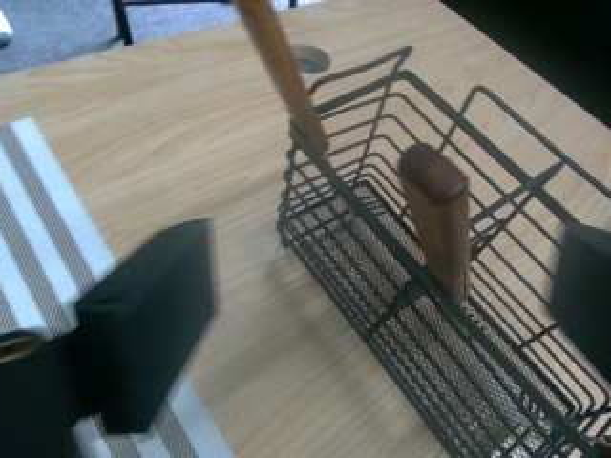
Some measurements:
spatial distance the spot at pixel [560, 355] to the spot at pixel [585, 107] (inches):
45.6
the spot at pixel [560, 355] range from camera (inches):
10.9
more distant: the spot at pixel [340, 264] or the spot at pixel [598, 178]:
spot at pixel [598, 178]
the spot at pixel [105, 46] depth (from camera) (inches):
50.9
the spot at pixel [442, 83] depth from viewpoint (inches):
17.4
the spot at pixel [300, 62] or the spot at pixel [585, 107] farther away:
spot at pixel [585, 107]
